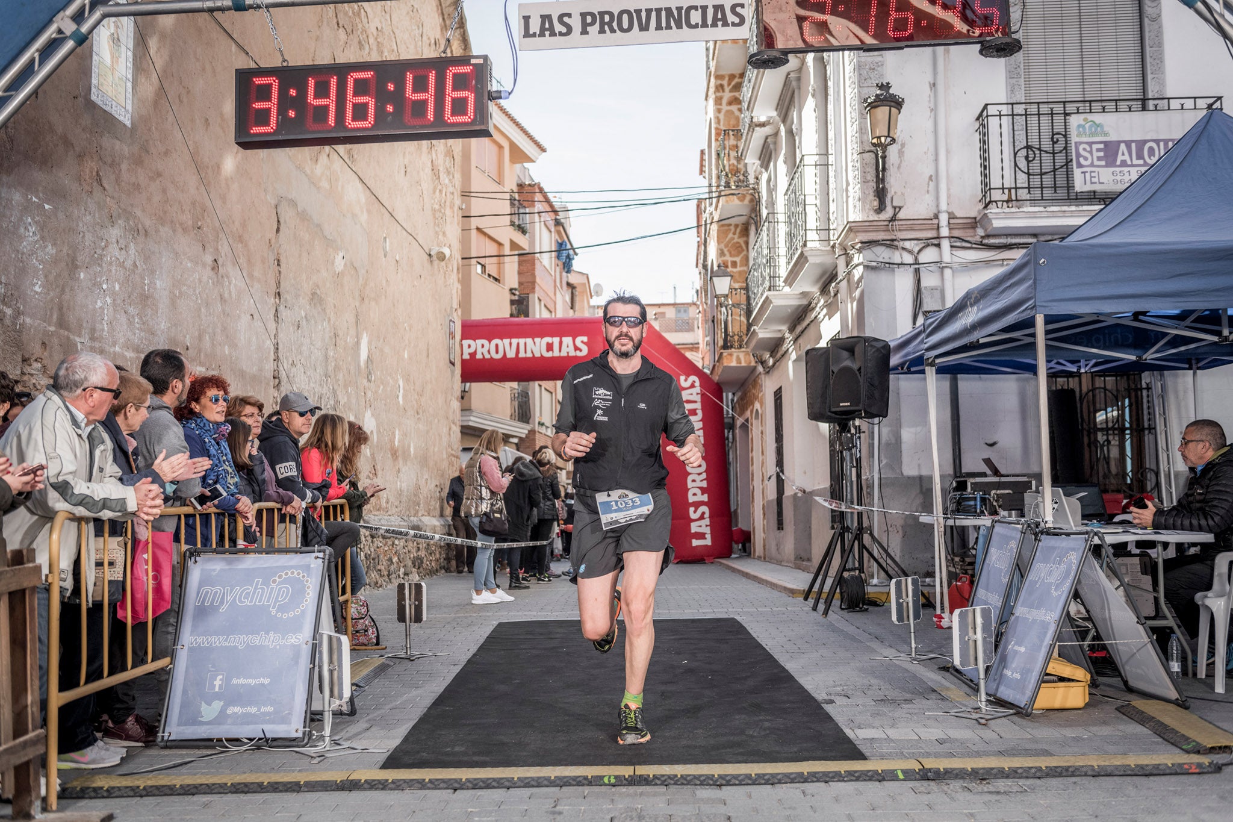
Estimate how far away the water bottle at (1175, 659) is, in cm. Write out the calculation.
Edge pixels: (1174, 634), (1174, 677)
Actual size ≈ 23.1 cm
Size in the image = 677 - 634 = 43 px
Focal length ≈ 1130 px
Distance = focal length · actual size / size in the image = 1130 · 23.1 / 43 = 607.0 cm
